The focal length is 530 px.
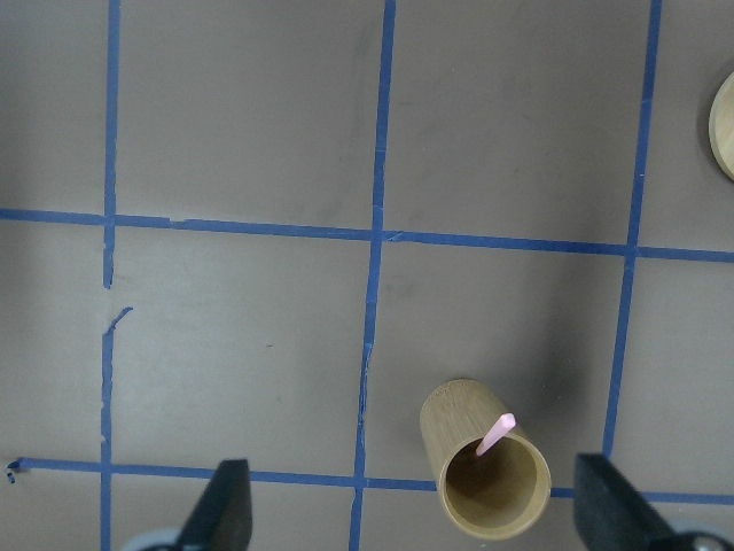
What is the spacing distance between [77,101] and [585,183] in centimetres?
46.0

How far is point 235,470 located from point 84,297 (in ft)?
1.383

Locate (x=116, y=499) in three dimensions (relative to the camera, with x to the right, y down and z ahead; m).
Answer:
(-0.244, 0.216, 0.513)

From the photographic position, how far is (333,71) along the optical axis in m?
0.471

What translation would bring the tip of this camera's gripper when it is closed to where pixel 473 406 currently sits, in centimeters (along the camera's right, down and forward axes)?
(7.1, 4.7, 26.7)

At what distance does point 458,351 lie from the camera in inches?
19.60

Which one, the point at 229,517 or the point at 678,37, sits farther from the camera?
the point at 678,37

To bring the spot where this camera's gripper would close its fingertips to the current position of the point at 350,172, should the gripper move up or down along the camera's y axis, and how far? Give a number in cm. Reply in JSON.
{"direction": "up", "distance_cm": 15.0}

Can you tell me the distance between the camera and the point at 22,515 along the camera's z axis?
0.515m

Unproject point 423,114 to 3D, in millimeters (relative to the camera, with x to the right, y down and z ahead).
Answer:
(48, -143, 475)

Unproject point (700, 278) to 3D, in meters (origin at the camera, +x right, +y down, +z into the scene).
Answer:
(0.305, 0.003, 0.491)

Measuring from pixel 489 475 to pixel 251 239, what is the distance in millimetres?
294

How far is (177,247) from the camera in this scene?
19.17 inches

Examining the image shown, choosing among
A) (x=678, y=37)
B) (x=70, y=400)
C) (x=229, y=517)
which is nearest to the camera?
(x=229, y=517)

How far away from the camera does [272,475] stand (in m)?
0.511

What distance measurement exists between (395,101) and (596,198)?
0.662ft

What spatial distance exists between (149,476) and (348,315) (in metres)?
0.247

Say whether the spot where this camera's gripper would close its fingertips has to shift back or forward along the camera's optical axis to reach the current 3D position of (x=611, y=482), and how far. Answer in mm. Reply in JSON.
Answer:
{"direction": "back", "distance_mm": 33}

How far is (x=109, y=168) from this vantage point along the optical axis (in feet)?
1.571

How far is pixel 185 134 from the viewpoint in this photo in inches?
18.73

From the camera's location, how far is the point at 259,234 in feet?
1.594

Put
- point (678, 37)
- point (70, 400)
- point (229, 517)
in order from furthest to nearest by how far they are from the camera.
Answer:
1. point (70, 400)
2. point (678, 37)
3. point (229, 517)

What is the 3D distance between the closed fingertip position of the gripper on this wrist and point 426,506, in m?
0.393

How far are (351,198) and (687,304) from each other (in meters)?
0.326

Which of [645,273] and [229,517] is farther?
[645,273]

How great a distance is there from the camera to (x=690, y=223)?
486 mm
